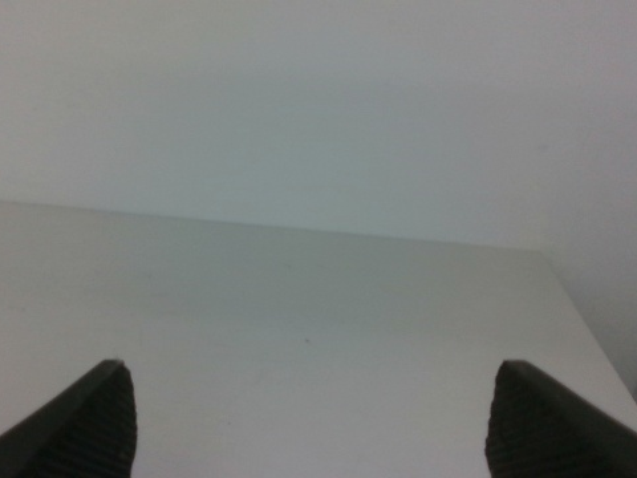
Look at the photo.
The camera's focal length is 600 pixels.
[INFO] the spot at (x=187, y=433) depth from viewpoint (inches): 14.4
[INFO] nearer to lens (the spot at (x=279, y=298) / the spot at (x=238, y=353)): spot at (x=238, y=353)
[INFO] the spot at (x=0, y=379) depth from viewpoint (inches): 15.4
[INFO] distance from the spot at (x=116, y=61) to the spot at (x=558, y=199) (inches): 18.5
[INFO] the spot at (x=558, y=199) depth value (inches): 25.0
